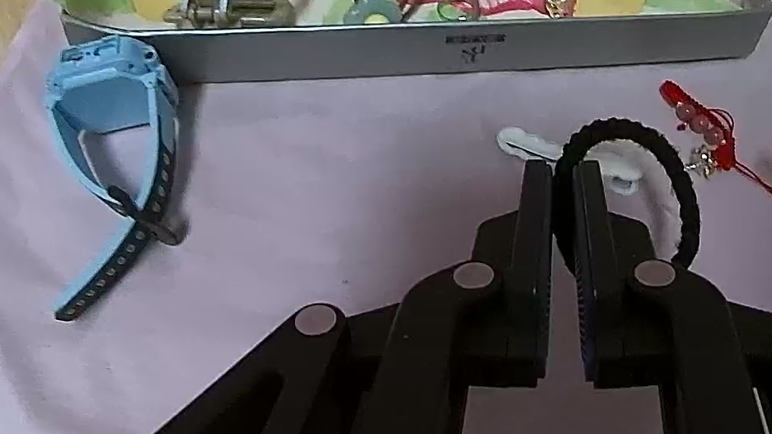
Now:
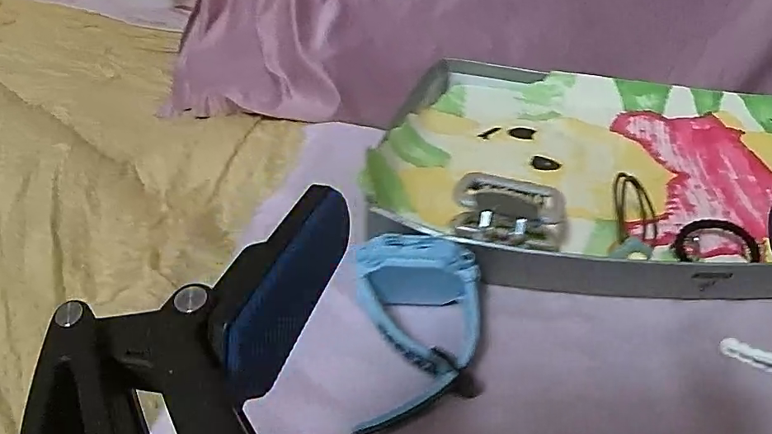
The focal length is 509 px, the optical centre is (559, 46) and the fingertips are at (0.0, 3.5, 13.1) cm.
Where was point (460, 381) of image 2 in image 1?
[147, 225]
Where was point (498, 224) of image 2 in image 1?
[198, 3]
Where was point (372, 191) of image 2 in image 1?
out of view
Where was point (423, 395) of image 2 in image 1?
[110, 251]
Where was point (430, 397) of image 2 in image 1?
[115, 252]
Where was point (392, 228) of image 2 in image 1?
[84, 38]
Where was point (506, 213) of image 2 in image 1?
out of view
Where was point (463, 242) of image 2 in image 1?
[144, 34]
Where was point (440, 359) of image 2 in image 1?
[124, 200]
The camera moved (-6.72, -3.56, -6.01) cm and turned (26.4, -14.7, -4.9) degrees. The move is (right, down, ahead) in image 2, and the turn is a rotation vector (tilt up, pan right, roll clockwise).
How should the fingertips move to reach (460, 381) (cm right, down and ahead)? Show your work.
Match in image 1: (147, 225)
Lens distortion: too large to triangulate
Estimated depth ≈ 16.9 cm
Right of the camera ≈ -4.0 cm
Down from the camera ≈ 13.4 cm
Offset = (right, down, depth) − fingertips = (-4.0, 13.4, 16.9) − (0.0, 3.5, 13.1) = (-4.0, 9.9, 3.8) cm
Is that point where the fingertips would close? no
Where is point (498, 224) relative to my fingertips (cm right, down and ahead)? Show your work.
Match in image 1: (198, 3)
Lens distortion: too large to triangulate
Estimated depth ≈ 24.7 cm
Right of the camera ≈ -3.1 cm
Down from the camera ≈ 9.0 cm
Offset = (right, down, depth) − fingertips = (-3.1, 9.0, 24.7) − (0.0, 3.5, 13.1) = (-3.1, 5.5, 11.6) cm
Is that point where the fingertips would close? no
